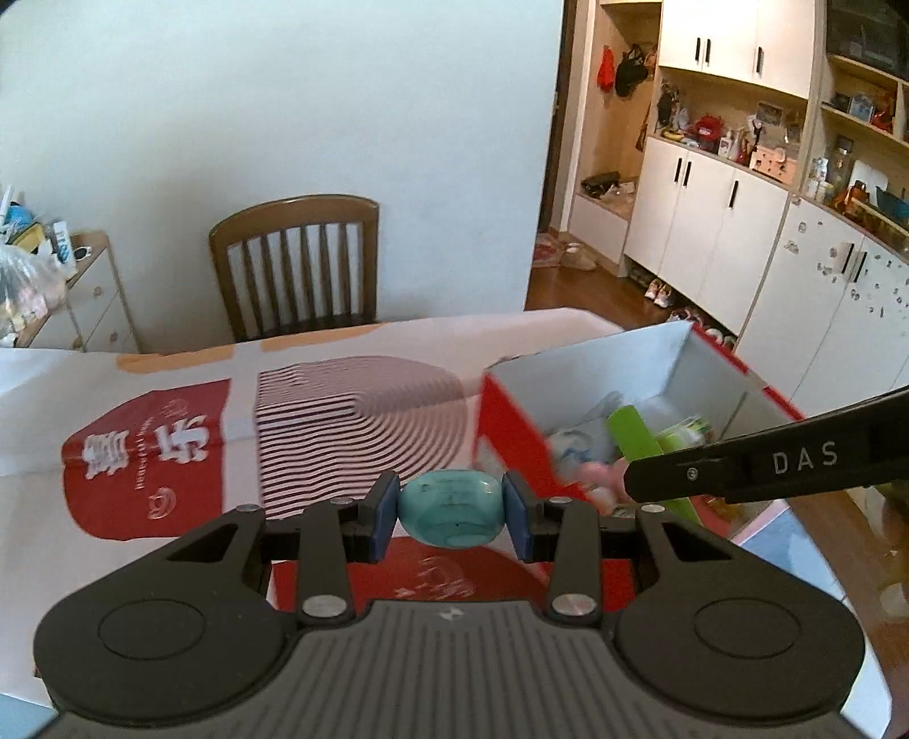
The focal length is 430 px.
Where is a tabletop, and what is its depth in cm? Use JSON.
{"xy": [170, 398], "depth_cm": 43.1}
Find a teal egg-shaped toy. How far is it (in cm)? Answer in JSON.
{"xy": [451, 507], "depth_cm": 13.7}
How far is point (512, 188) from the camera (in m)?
1.20
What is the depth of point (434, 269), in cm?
128.5
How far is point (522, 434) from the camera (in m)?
0.30
